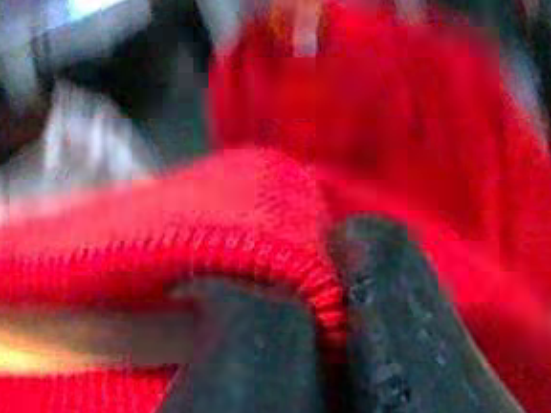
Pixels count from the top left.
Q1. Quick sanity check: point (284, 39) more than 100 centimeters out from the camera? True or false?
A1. False.

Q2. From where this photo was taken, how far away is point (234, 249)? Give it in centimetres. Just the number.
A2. 8.4

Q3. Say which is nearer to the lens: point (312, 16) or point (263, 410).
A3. point (263, 410)

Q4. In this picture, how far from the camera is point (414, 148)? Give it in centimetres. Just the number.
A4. 65.4

